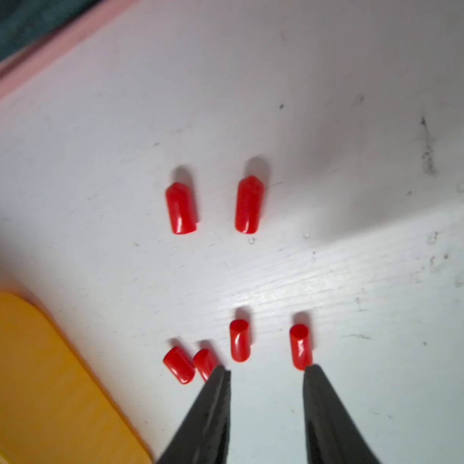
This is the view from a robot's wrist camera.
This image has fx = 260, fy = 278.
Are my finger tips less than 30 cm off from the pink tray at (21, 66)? Yes.
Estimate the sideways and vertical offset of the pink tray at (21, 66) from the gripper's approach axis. 12.0 cm to the left; 9.8 cm up.
